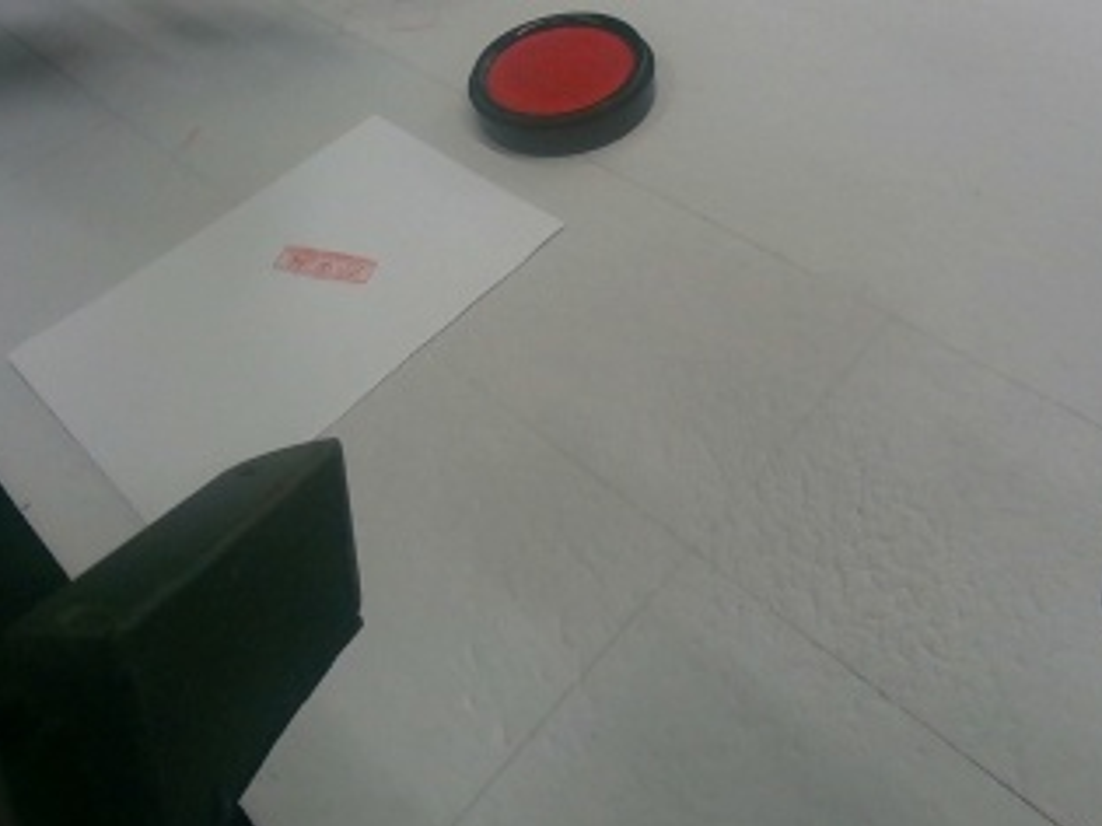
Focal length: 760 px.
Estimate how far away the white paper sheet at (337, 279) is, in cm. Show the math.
Physical span ~ 14.7 cm
Endpoints: (84, 445), (486, 183)
Span in the image = sqrt((486 - 84)**2 + (445 - 183)**2) = 480 px
Depth = focal length * physical span / span in the image = 760 * 14.7 / 480 = 23.3 cm
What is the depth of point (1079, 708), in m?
0.161
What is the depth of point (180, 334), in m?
0.239
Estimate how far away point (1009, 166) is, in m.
0.250
